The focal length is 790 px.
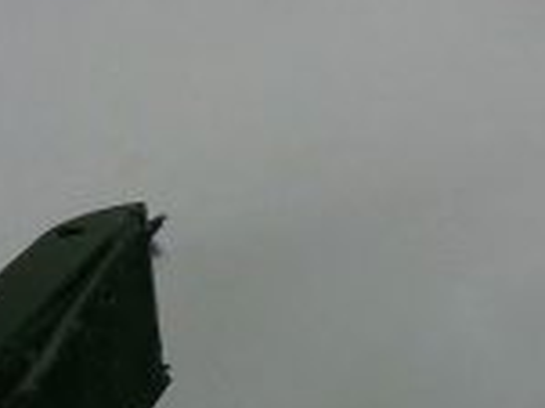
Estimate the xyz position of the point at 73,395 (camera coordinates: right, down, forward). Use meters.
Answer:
(-0.019, 0.018, 0.079)

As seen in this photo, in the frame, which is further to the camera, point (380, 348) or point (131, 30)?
point (131, 30)

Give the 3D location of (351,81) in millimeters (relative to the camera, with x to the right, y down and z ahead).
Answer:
(19, -29, 184)

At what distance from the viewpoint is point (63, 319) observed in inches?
3.09

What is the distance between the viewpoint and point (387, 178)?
166 mm

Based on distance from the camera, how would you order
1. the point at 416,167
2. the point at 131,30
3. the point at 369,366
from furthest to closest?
the point at 131,30 > the point at 416,167 > the point at 369,366

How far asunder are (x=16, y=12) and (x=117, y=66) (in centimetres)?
3.3

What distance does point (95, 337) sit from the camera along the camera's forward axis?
8.3cm

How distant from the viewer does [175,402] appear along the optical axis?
0.138m

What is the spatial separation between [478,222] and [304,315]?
4.1cm

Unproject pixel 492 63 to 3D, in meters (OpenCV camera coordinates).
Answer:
(0.054, -0.035, 0.186)

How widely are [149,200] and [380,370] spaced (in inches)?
2.32

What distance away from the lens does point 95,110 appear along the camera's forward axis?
0.181 metres

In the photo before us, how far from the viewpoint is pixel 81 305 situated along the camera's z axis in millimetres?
80

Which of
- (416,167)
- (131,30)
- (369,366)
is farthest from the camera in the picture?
(131,30)

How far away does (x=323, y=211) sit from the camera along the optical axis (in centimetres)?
16.1

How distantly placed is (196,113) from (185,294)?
0.153 feet

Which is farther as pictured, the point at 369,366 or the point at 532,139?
the point at 532,139

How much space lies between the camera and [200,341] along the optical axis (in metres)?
0.145

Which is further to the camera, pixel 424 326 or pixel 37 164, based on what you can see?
pixel 37 164

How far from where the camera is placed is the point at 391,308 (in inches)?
5.78

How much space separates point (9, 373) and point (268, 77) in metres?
0.126

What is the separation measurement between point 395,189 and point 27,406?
10.6 cm
